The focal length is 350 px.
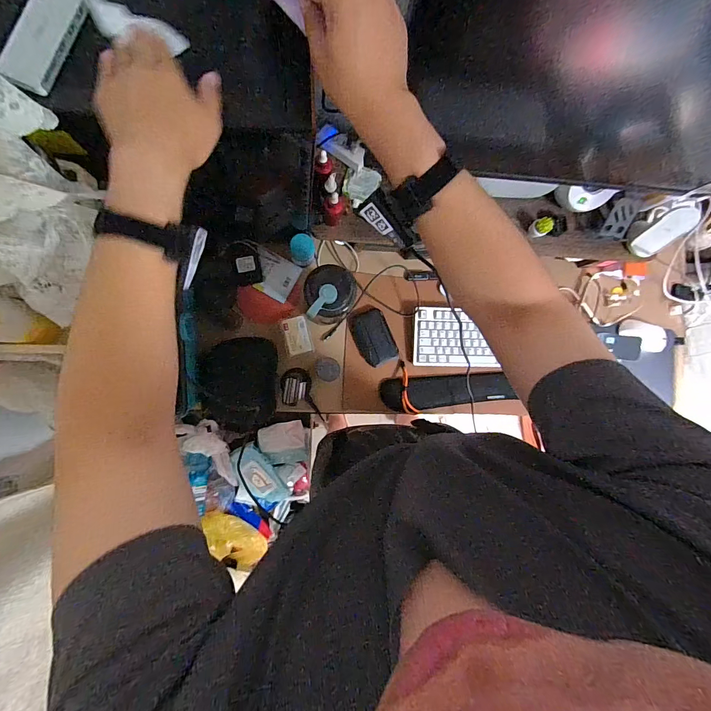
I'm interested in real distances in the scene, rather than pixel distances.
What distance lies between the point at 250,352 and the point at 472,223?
27.57 inches

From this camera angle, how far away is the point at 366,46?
281 millimetres

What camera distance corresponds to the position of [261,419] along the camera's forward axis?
36.42 inches

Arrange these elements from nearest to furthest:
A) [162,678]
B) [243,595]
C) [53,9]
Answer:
[162,678], [243,595], [53,9]

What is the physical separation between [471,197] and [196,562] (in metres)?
0.387

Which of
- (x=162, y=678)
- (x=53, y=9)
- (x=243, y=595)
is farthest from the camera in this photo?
(x=53, y=9)

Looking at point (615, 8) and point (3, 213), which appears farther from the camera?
point (615, 8)

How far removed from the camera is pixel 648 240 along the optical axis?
2.439 ft

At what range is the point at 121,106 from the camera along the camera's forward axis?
288 millimetres

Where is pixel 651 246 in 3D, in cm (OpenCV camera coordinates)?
(63.2, -23.5, 75.0)

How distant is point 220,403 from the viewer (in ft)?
2.939

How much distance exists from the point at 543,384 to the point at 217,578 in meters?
0.307

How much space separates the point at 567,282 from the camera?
871 mm

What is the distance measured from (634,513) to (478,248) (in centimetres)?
23.4

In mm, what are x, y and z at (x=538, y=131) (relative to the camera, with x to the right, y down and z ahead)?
(457, -562, 861)

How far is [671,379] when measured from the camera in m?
0.857

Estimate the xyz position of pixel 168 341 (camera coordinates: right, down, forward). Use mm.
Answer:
(-173, -14, 324)

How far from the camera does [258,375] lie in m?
0.917

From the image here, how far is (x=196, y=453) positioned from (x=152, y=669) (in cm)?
68.9

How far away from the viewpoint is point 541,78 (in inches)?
31.90

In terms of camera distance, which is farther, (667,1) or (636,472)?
(667,1)

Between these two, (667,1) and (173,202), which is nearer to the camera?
(173,202)

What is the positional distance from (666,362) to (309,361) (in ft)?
2.822
